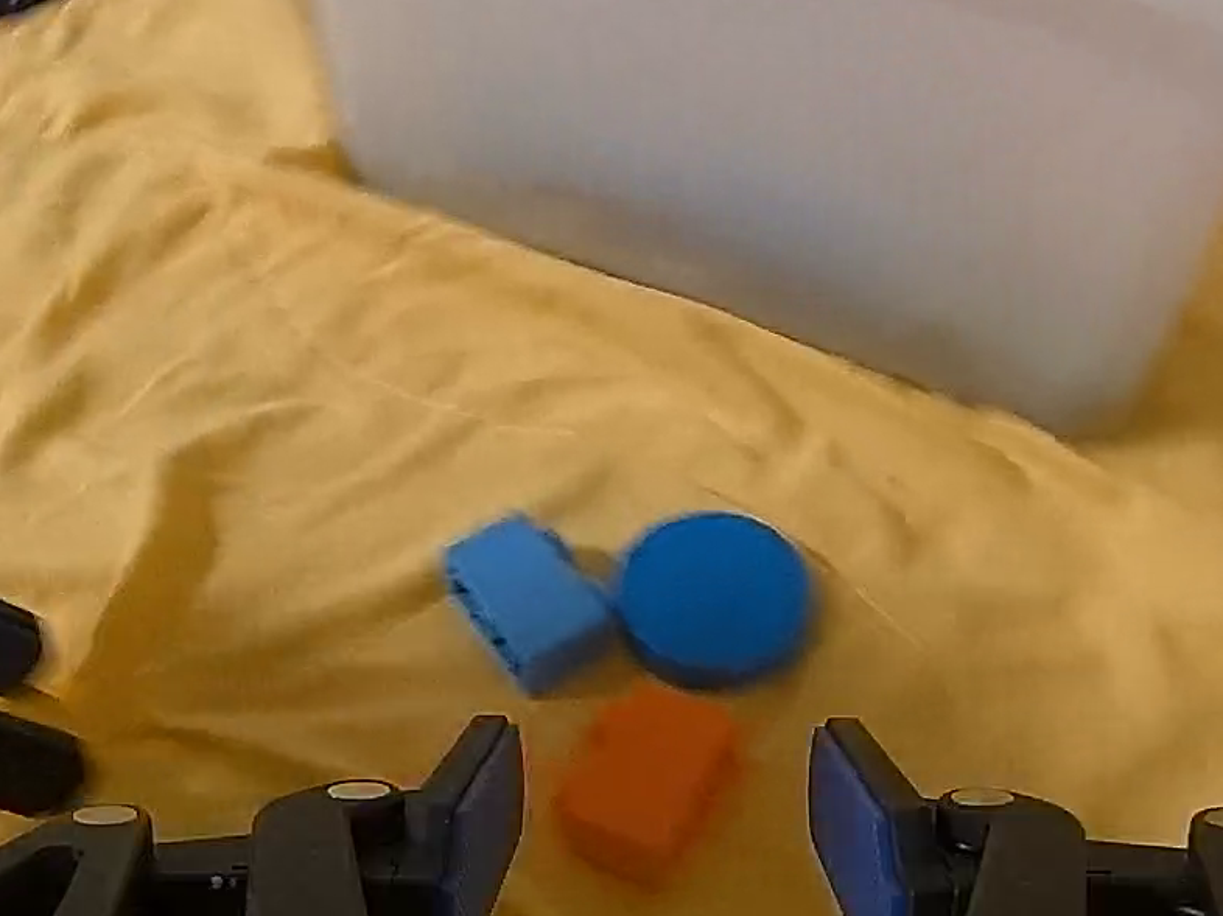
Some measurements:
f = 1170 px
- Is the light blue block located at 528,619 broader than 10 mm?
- yep
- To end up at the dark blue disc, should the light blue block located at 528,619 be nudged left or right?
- right
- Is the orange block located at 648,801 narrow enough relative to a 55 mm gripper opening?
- yep
